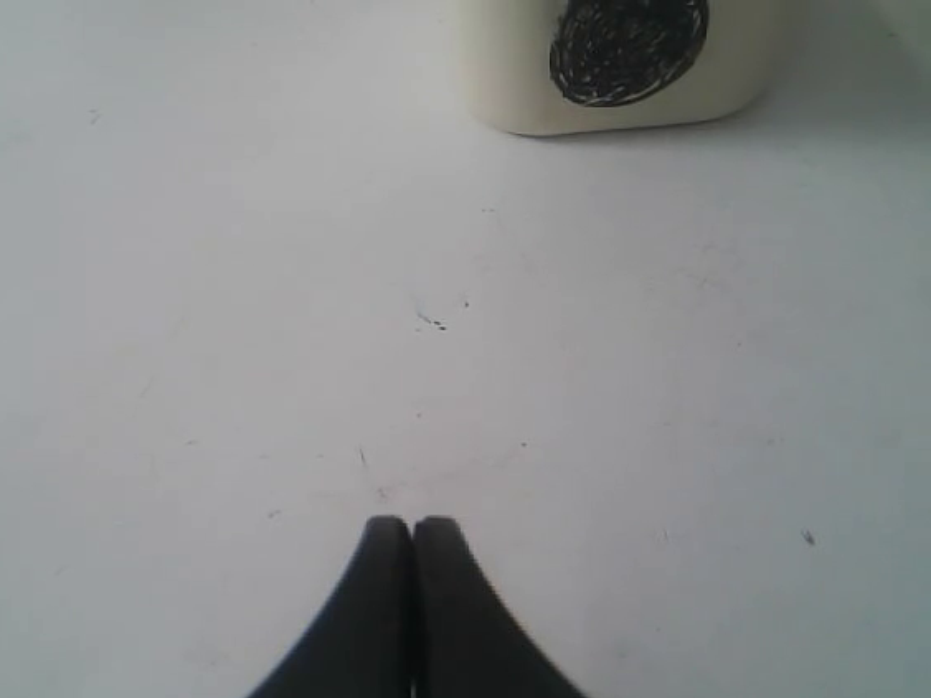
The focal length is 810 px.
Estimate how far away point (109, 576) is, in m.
0.254
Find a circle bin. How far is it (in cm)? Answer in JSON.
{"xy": [626, 56], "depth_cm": 36.7}
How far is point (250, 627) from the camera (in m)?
0.239
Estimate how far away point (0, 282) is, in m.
0.362
